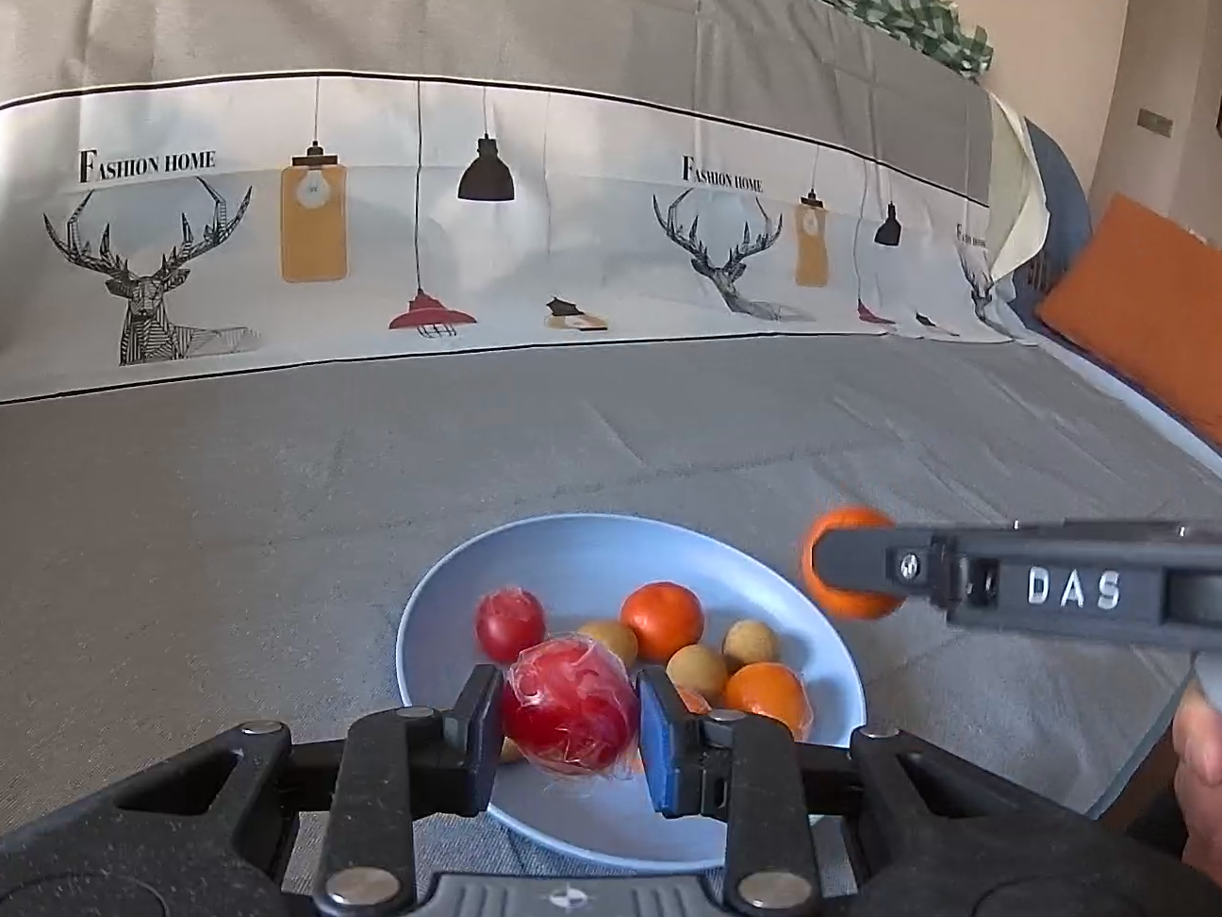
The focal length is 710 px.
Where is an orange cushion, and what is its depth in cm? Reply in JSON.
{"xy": [1156, 303], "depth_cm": 98.9}
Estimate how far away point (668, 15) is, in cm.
63.5
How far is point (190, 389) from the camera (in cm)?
45.4
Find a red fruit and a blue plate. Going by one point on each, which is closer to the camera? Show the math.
Red fruit: at (511, 618), depth ≈ 29.2 cm
Blue plate: at (580, 562), depth ≈ 35.4 cm
Compare the depths: 29.2 < 35.4
Answer: red fruit
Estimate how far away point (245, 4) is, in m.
0.446
